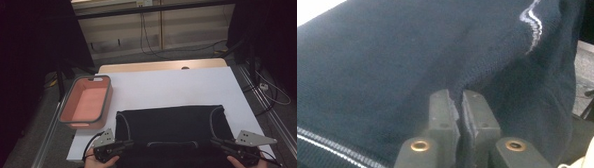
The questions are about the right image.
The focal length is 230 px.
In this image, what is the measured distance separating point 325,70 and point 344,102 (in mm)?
40

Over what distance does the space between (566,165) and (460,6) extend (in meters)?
0.23

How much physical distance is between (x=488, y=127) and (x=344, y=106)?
0.426 feet

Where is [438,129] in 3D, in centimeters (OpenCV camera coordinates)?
(-0.3, 1.6, 8.3)

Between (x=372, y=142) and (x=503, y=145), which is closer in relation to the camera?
(x=503, y=145)

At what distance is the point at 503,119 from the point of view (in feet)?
0.59

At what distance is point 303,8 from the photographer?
10.43 inches

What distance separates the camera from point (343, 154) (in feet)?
0.44

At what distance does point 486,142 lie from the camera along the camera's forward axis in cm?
7.9

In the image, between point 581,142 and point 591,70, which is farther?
point 591,70

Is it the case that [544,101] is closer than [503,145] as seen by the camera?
No

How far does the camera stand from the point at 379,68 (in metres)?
0.20

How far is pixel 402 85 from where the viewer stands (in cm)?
19.0

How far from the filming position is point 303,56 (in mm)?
202

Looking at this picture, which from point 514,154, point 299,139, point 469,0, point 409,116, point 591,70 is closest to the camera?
point 514,154

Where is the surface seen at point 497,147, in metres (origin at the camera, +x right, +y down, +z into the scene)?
(0.016, 0.019, 0.070)

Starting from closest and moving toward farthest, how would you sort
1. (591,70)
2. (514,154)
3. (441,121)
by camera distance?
(514,154) < (441,121) < (591,70)

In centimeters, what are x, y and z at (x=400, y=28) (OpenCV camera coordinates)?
(-4.8, -5.9, 24.5)

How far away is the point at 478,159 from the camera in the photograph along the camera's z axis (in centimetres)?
8.0

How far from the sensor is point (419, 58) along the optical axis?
216 mm

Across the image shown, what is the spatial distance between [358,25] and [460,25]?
11.0 centimetres

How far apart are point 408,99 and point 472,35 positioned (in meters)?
0.11

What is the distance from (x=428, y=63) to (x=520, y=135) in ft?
0.33
